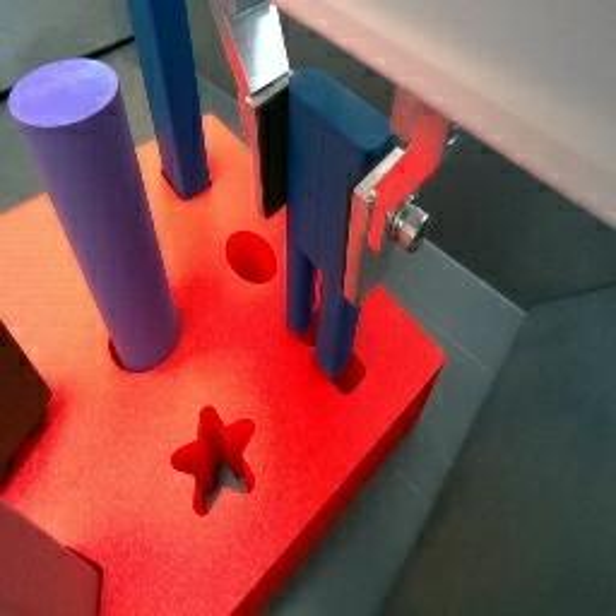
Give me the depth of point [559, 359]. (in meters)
0.221 m.
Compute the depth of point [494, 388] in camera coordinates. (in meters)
Estimated at 0.242 m.
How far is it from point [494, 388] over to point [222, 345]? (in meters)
I'd say 0.174 m.
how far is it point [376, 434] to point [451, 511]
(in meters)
They're about 0.060 m apart.
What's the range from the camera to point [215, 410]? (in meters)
It's about 0.179 m away.
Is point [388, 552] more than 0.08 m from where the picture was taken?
yes
